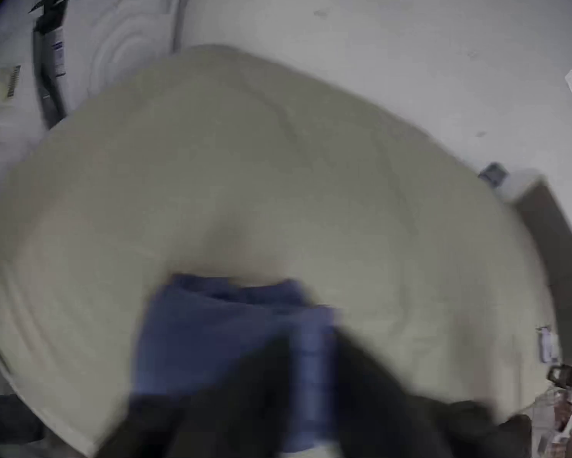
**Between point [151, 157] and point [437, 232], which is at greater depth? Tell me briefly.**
Point [437, 232], by depth.

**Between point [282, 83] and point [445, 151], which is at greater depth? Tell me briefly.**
Point [445, 151], by depth.

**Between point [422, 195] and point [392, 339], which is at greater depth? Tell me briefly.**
Point [422, 195], by depth.

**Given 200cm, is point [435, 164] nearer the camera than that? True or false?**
true

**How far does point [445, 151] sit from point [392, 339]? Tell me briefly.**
It's about 105.1cm.

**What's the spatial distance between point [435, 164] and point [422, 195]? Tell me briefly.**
roughly 32.1cm

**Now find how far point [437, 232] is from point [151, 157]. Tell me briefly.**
About 61.0cm apart.

